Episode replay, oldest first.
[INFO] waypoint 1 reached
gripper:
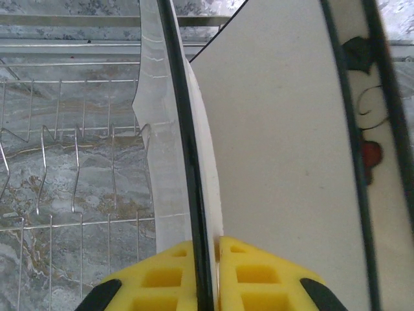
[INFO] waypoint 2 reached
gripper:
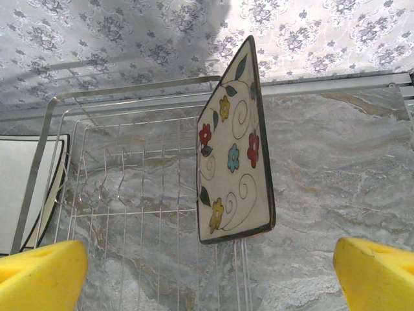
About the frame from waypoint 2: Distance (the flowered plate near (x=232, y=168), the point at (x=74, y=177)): 34.3 centimetres.
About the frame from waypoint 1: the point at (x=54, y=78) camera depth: 33.1 centimetres.
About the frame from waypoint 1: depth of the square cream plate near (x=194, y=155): 6.2 centimetres.
